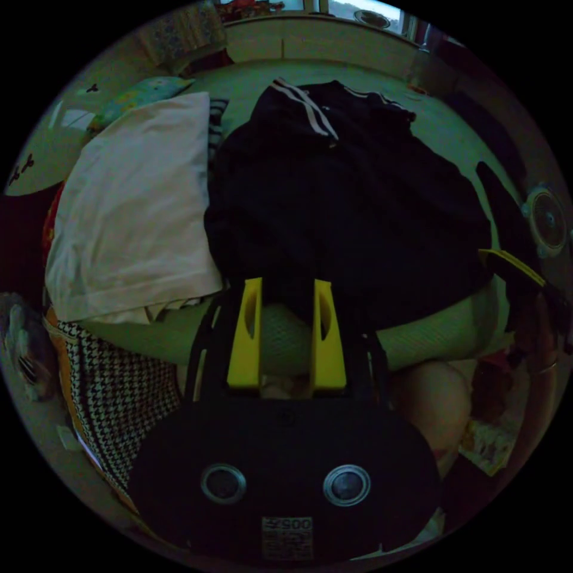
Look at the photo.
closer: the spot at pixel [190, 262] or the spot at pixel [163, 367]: the spot at pixel [190, 262]
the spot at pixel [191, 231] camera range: 19.8 cm
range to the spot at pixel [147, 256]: 18.1 cm
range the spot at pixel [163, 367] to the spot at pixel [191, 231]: 85.2 cm
